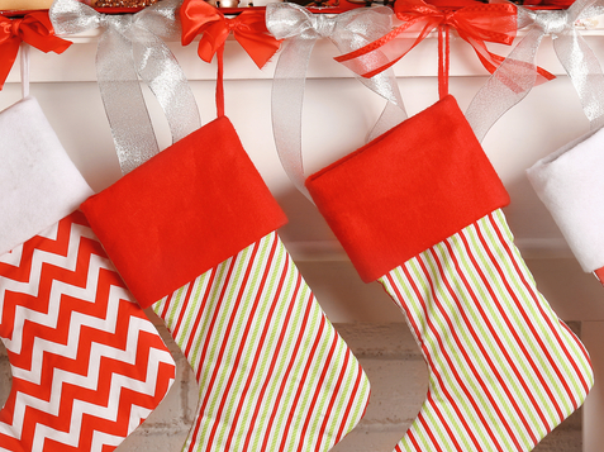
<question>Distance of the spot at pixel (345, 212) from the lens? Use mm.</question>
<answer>approx. 1059 millimetres</answer>
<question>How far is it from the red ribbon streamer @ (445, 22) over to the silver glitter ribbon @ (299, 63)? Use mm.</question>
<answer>approx. 153 millimetres</answer>
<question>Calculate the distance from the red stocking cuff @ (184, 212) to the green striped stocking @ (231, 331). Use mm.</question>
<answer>approx. 130 millimetres</answer>
